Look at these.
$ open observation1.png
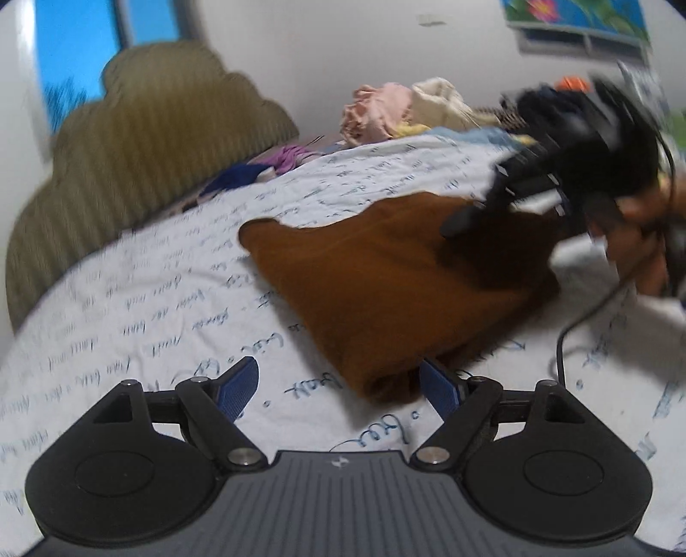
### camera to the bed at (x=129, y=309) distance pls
about 14.0 inches

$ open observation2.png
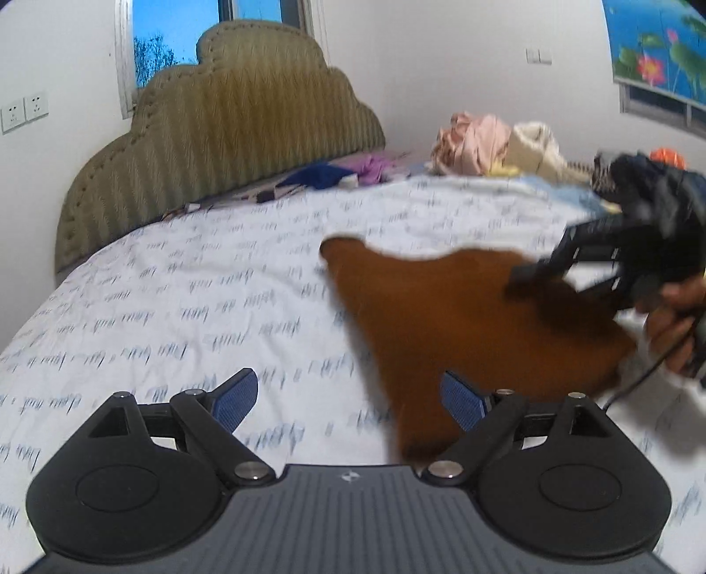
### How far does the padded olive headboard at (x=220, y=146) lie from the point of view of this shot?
about 43.9 inches

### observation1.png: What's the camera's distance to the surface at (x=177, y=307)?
about 13.4 inches

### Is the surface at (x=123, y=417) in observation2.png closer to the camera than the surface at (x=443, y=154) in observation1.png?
yep

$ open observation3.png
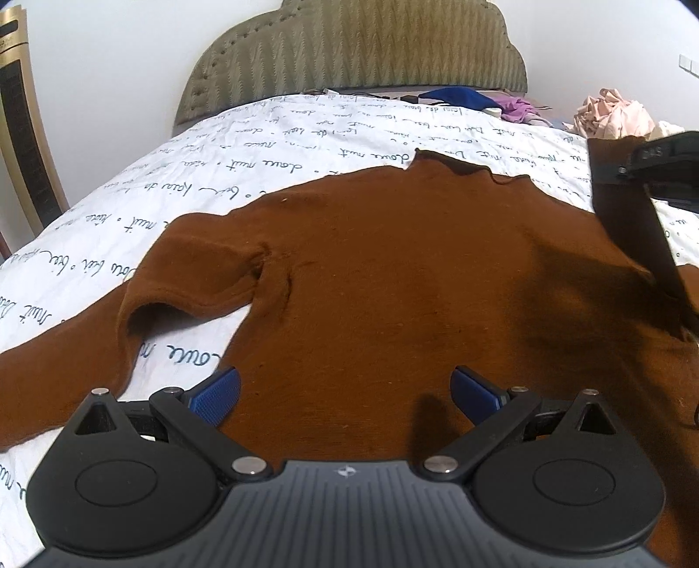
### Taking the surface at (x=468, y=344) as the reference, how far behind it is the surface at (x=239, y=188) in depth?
about 5.7 inches

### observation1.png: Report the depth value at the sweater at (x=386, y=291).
about 8.8 inches

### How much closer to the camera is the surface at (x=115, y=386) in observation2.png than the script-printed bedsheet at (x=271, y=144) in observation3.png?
6.2 inches

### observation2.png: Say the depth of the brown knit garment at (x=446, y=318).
about 10.0 inches

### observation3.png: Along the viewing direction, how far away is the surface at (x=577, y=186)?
about 15.4 inches

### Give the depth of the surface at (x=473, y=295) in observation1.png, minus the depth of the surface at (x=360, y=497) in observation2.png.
6.2 inches

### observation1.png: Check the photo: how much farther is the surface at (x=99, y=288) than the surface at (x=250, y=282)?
about 2.9 inches

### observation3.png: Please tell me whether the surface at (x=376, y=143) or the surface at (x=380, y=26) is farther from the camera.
the surface at (x=380, y=26)

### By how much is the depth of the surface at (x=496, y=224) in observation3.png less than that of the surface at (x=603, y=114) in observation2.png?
41.9 inches

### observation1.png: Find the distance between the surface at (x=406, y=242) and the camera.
about 10.6 inches

